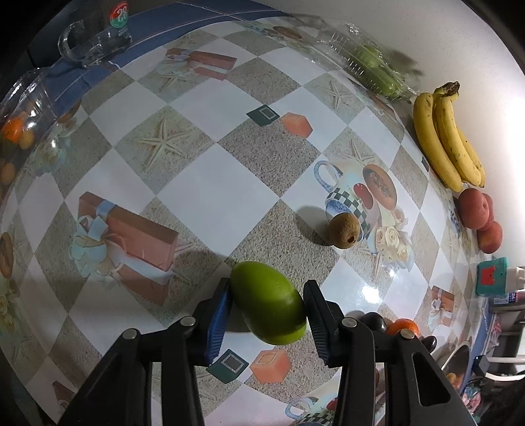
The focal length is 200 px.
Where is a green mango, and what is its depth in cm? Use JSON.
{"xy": [267, 303], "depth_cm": 9.8}
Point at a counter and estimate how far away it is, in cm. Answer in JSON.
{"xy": [197, 183], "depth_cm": 13.3}
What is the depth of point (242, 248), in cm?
13.3
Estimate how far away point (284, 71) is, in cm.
17.3
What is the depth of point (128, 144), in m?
0.12
